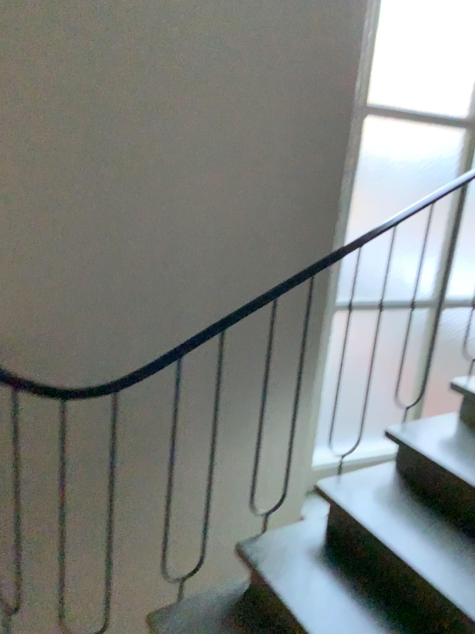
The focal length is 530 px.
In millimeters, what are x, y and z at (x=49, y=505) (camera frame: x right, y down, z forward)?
(-665, 693, 1885)

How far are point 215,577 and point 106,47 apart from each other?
205cm

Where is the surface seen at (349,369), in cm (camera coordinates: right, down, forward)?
(54, 28, 255)

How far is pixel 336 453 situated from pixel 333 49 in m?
1.78

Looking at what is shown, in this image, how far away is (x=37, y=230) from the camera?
5.33 ft

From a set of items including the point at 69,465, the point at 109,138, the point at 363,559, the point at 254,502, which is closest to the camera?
the point at 109,138

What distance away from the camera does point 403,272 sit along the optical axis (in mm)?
1909

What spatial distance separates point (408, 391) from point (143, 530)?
1495 mm

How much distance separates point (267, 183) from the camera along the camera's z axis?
188 centimetres

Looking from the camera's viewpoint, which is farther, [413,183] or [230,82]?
[413,183]

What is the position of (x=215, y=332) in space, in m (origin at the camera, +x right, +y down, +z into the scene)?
(-0.08, 0.08, 1.89)

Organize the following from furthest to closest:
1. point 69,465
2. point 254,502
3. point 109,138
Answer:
point 254,502 > point 69,465 > point 109,138

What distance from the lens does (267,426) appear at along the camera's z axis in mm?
2164

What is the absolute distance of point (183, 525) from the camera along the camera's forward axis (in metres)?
2.14

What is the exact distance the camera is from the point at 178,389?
1.97 m

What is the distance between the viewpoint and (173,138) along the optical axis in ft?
5.60

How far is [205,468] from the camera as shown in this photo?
2.11 metres

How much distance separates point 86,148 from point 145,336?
65 centimetres

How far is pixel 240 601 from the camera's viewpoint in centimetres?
176

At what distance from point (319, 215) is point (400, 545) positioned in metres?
1.16

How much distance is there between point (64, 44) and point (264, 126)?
672mm

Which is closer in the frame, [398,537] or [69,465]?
[398,537]
